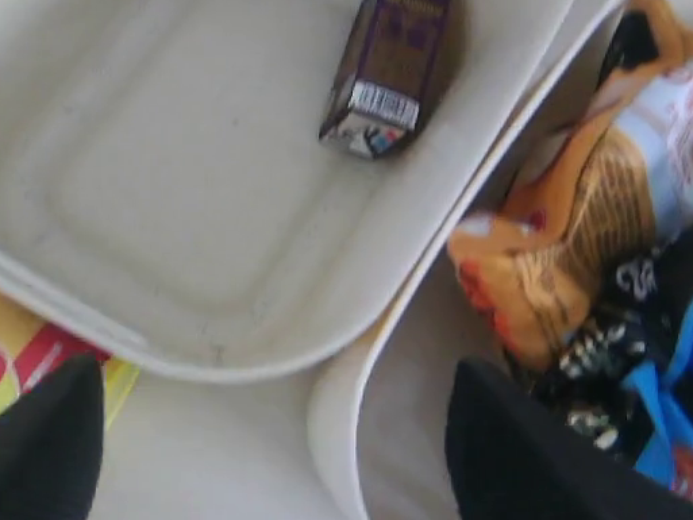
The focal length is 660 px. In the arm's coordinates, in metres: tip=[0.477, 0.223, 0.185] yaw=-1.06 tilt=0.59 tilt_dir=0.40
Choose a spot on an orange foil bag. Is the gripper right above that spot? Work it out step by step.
Orange foil bag: at (588, 241)
Where the gripper would land: (247, 385)
Error right in the picture ≈ 0.109 m
Error up in the picture ≈ 0.050 m
Picture right, in the arm's axes = (cos(yaw), sin(yaw)) = (cos(-1.06), sin(-1.06)) = (0.489, -0.872)
Picture up, in the arm's axes = (-sin(yaw), cos(yaw)) = (0.872, 0.489)
Move = error right × picture right + error up × picture up = 0.109 × (0.489, -0.872) + 0.050 × (0.872, 0.489) = (0.097, -0.071) m
Target = tip + move = (0.477, 0.223) + (0.097, -0.071) = (0.574, 0.152) m
Length of the move = √(0.097² + (-0.071)²) = 0.120 m
Lined up (within 0.02 m)? 0.120 ≥ 0.02, so no
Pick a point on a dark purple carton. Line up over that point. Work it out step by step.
Dark purple carton: at (389, 57)
Where the gripper would land: (247, 385)
Error right in the picture ≈ 0.059 m
Error up in the picture ≈ 0.144 m
Picture right, in the arm's axes = (cos(yaw), sin(yaw)) = (cos(-1.06), sin(-1.06)) = (0.489, -0.872)
Picture up, in the arm's axes = (-sin(yaw), cos(yaw)) = (0.872, 0.489)
Move = error right × picture right + error up × picture up = 0.059 × (0.489, -0.872) + 0.144 × (0.872, 0.489) = (0.154, 0.019) m
Target = tip + move = (0.477, 0.223) + (0.154, 0.019) = (0.631, 0.242) m
Length of the move = √(0.154² + 0.019²) = 0.155 m
Lined up before moving (within 0.02 m)? 0.155 ≥ 0.02, so no
